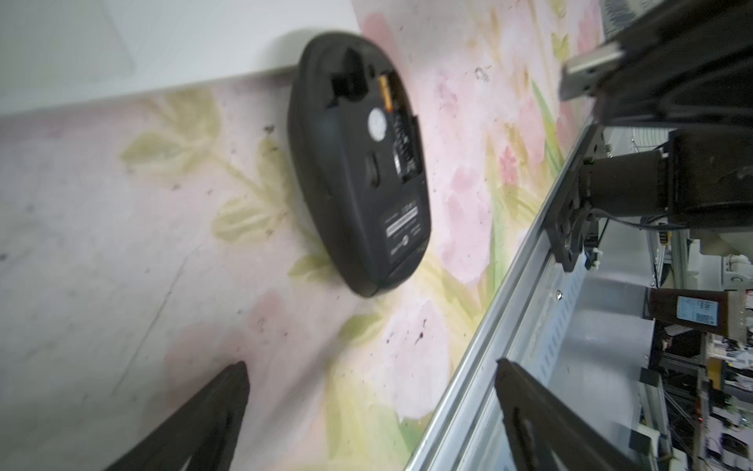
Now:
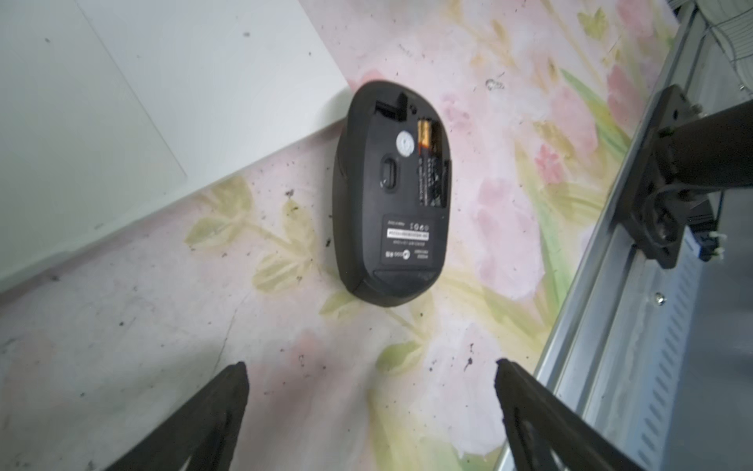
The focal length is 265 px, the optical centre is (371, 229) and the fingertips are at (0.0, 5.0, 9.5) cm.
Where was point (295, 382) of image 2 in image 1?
[252, 348]
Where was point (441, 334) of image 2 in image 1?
[401, 308]
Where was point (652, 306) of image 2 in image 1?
[553, 301]
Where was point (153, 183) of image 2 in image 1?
[84, 66]
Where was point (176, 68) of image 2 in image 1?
out of view
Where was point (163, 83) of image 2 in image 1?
out of view
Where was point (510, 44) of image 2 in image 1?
[500, 39]
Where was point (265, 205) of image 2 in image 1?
[237, 136]
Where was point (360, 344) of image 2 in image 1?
[325, 312]
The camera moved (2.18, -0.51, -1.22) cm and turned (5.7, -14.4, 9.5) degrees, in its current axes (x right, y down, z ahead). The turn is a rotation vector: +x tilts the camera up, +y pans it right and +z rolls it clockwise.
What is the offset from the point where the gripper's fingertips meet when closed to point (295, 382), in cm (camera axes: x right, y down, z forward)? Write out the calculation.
Same point in image 1: (252, 348)
Lens distortion: small
With the camera's turn undone = (252, 348) rotated by (-5.7, 14.4, -9.5) degrees = (343, 384)
Shift in x = 343 − 295 = 48 px
Pixels from centre = 343 − 371 = -28 px
Depth = (focal length × move right − pixels from centre × move ahead) ÷ shift = (265 × 2.18 − (-28) × (-1.22)) ÷ 48 = (577.7 − 34.16) ÷ 48 = 543.54 ÷ 48 = 11.3 cm
Right of the camera ≈ -3.2 cm
Down from the camera ≈ 6.1 cm
Offset = (right, down, depth) − fingertips = (-3.2, 6.1, 11.3) − (0.0, 5.0, 9.5) = (-3.2, 1.1, 1.8) cm
Would the fingertips close on that exact spot? maybe
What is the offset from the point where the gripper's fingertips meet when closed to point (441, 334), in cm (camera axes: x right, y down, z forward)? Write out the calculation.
Same point in image 1: (401, 308)
Lens distortion: small
With the camera's turn undone = (401, 308) rotated by (-5.7, 14.4, -9.5) degrees = (491, 332)
Shift in x = 491 − 441 = 50 px
Pixels from centre = 491 − 371 = 120 px
Depth = (focal length × move right − pixels from centre × move ahead) ÷ shift = (265 × 2.18 − 120 × (-1.22)) ÷ 50 = (577.7 − (-146.4)) ÷ 50 = 724.1 ÷ 50 = 14.5 cm
Right of the camera ≈ 3.8 cm
Down from the camera ≈ 5.4 cm
Offset = (right, down, depth) − fingertips = (3.8, 5.4, 14.5) − (0.0, 5.0, 9.5) = (3.8, 0.4, 5.0) cm
Would the fingertips close on that exact spot? no
